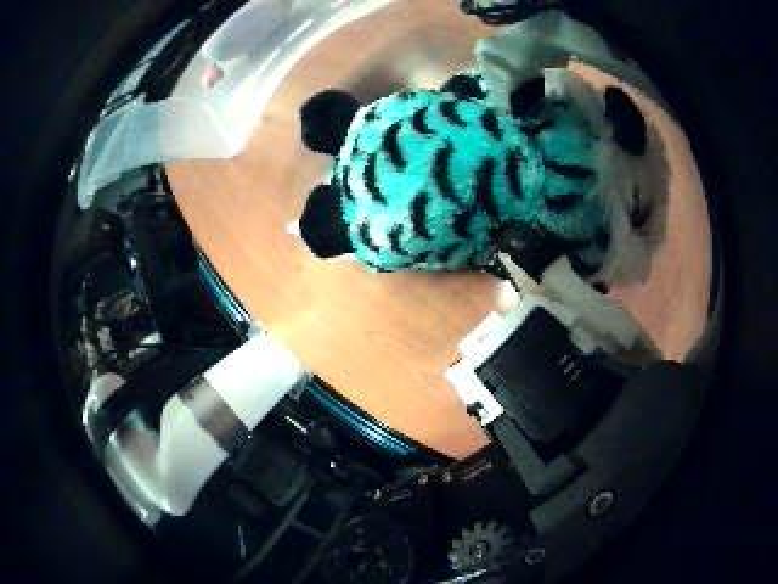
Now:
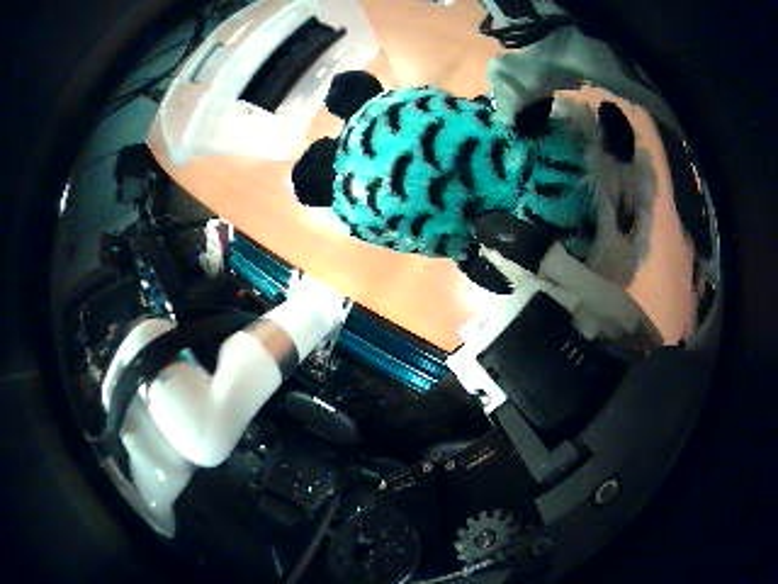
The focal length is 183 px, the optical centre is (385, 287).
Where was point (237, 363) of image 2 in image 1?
[177, 438]
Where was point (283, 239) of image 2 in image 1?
[231, 271]
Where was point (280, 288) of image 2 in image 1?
[246, 318]
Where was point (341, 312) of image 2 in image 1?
[305, 368]
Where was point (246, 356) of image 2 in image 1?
[185, 433]
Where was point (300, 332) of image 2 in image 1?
[246, 404]
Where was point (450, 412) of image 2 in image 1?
hidden
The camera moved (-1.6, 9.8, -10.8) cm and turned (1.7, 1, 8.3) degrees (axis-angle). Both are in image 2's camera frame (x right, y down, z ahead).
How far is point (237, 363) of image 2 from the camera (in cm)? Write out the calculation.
Match in image 1: (177, 438)
Lens distortion: too large to triangulate
Depth ≈ 16.8 cm
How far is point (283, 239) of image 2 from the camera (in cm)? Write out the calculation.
Match in image 1: (231, 271)
Lens distortion: too large to triangulate
Depth ≈ 29.1 cm
